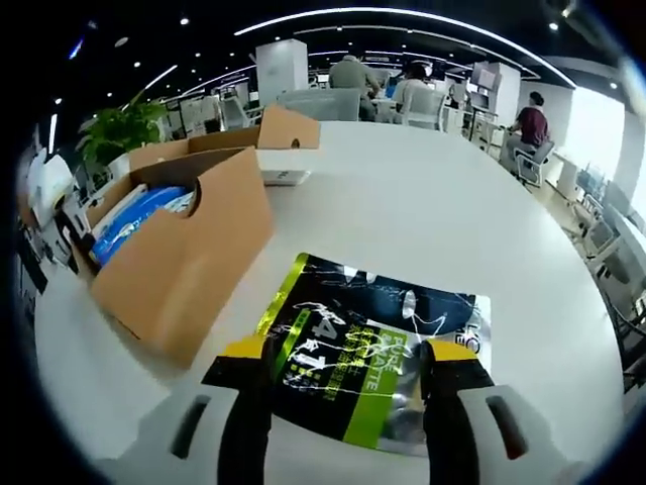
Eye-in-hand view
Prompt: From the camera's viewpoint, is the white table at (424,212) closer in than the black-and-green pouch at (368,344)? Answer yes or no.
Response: no

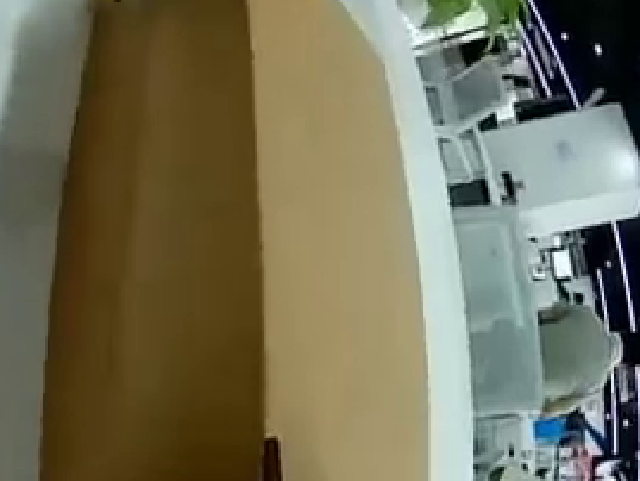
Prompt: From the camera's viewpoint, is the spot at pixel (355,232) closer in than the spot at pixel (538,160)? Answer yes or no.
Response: yes

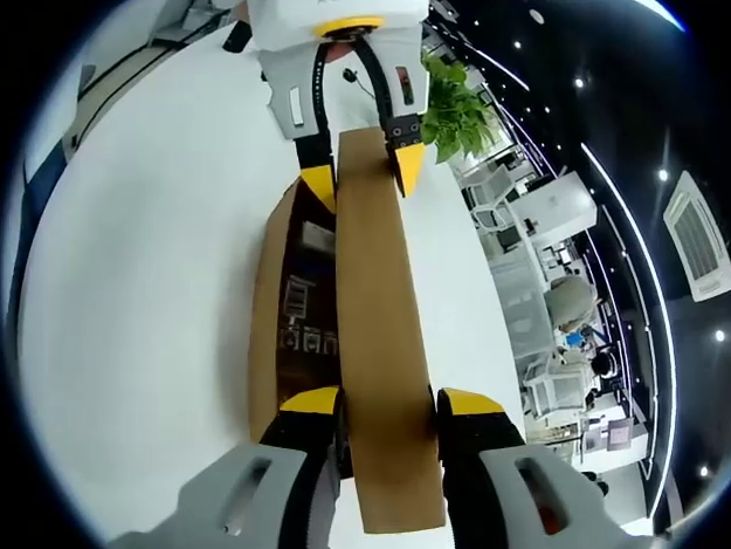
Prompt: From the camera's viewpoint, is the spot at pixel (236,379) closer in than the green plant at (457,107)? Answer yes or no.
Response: yes

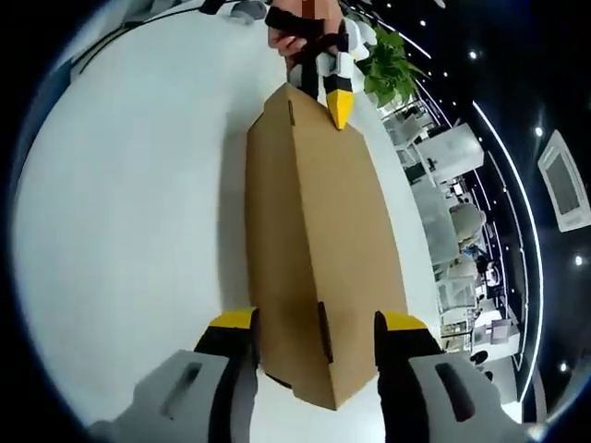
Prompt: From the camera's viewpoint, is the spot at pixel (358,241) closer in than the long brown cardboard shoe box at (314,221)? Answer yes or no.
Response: no

